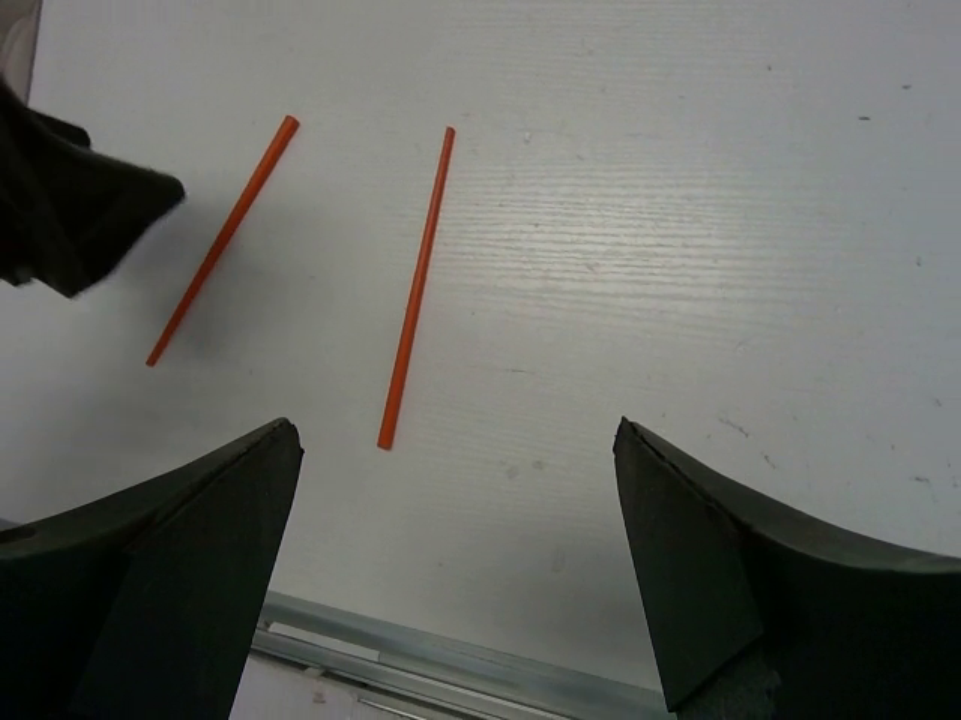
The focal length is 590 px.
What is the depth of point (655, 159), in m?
0.305
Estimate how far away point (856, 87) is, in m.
0.280
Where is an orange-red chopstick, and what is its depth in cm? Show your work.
Position in the image: (289, 126)
Endpoints: (147, 365), (293, 118)
Size in the image = sqrt((293 - 147)^2 + (365 - 118)^2) = 287 px
Real size: about 18.9 cm
Depth = focal length * real size / size in the image = 590 * 18.9 / 287 = 38.9 cm
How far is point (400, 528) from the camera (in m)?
0.341
